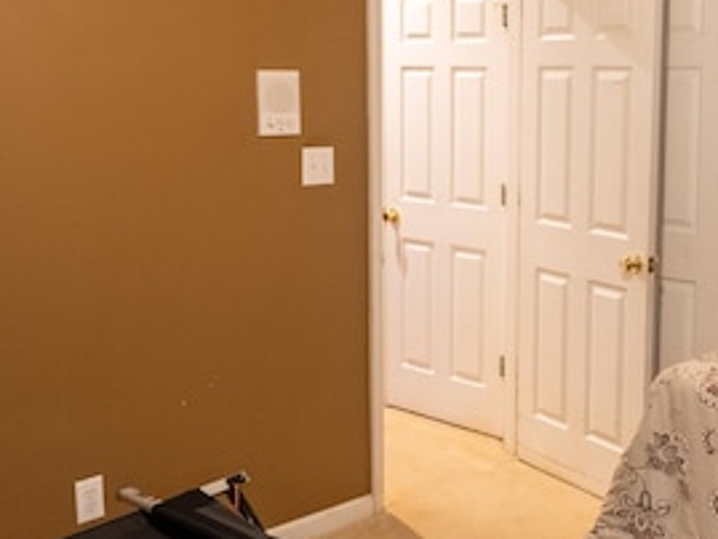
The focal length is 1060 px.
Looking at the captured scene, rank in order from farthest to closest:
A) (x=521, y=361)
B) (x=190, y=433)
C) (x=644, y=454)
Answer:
(x=521, y=361), (x=190, y=433), (x=644, y=454)

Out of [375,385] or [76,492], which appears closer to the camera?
[76,492]

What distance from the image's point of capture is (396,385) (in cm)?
501

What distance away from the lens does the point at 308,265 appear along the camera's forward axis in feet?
11.7

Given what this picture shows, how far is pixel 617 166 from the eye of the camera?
3634 mm

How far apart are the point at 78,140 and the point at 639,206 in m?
1.80

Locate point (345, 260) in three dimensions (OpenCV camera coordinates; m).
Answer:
(-0.04, -0.03, 3.64)

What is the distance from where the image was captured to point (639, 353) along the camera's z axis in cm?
364

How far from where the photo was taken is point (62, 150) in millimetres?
2983

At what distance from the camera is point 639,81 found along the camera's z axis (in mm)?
3503

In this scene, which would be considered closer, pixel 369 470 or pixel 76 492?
pixel 76 492

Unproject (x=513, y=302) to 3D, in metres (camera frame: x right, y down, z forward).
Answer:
(0.62, 0.13, 4.20)

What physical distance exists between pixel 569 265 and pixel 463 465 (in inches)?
37.1

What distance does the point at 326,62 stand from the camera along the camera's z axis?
3476 millimetres

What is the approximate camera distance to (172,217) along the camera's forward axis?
321 cm

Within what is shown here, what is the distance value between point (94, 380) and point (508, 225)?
5.83 feet

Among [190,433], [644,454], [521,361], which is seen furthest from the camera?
[521,361]

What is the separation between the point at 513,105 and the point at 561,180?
0.41 meters

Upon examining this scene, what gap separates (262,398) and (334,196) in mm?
691

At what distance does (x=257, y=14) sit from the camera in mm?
3294

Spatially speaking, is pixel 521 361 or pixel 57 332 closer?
pixel 57 332

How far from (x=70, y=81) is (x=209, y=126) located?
0.42 m

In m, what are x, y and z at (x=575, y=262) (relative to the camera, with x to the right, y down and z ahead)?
(0.80, -0.02, 3.87)
